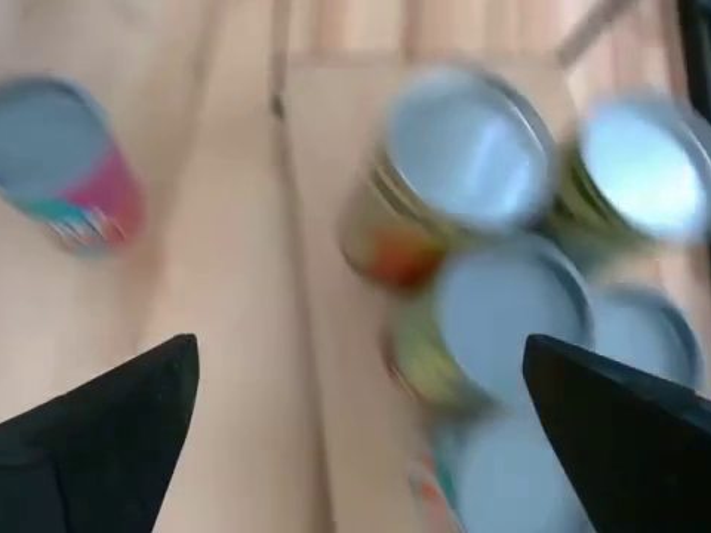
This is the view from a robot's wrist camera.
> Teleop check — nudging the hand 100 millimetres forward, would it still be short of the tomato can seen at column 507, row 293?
No
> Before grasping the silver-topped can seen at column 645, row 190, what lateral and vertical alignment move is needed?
119 millimetres to the right and 18 millimetres up
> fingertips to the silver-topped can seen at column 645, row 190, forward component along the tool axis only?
97 millimetres
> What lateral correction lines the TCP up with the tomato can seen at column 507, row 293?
61 millimetres to the right
